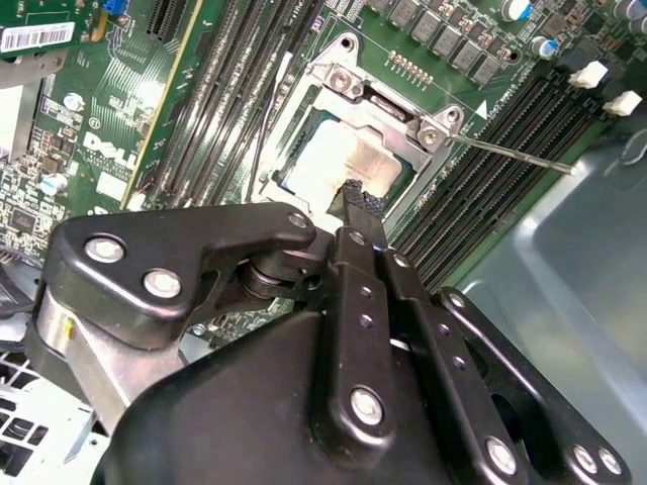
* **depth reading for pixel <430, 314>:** 9.7 cm
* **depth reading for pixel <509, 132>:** 17.9 cm
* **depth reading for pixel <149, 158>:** 16.7 cm
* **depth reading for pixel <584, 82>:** 15.3 cm
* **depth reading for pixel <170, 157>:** 18.6 cm
